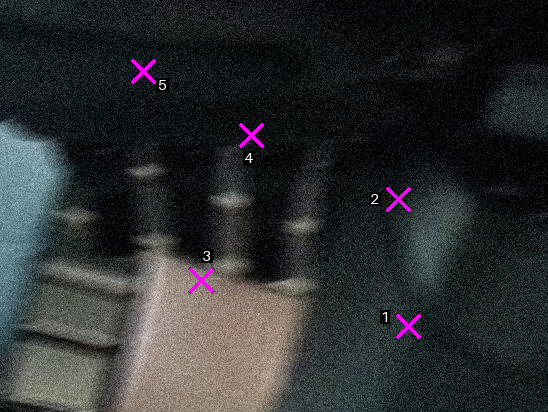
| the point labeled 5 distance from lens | 64 mm |
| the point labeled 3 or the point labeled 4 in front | the point labeled 4 |
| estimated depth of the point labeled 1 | 63 mm |
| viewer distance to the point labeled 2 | 65 mm |
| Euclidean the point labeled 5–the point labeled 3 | 64 mm |
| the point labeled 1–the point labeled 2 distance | 13 mm |
